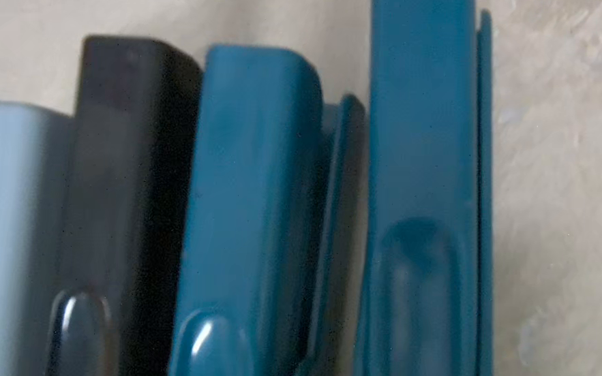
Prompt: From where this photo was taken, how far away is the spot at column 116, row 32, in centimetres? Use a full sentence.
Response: In camera coordinates, the spot at column 116, row 32 has a depth of 15.9 cm.

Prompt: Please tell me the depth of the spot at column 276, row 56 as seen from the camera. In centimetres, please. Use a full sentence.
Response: In camera coordinates, the spot at column 276, row 56 has a depth of 9.3 cm.

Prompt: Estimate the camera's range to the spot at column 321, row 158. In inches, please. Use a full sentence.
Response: The spot at column 321, row 158 has a depth from the camera of 4.0 in.

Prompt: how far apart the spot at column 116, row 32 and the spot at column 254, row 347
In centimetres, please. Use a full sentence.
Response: The vector from the spot at column 116, row 32 to the spot at column 254, row 347 has a length of 10.8 cm.

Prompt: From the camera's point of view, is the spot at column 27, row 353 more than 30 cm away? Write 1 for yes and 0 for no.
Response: 0

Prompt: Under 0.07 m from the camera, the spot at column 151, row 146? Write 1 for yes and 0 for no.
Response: 0

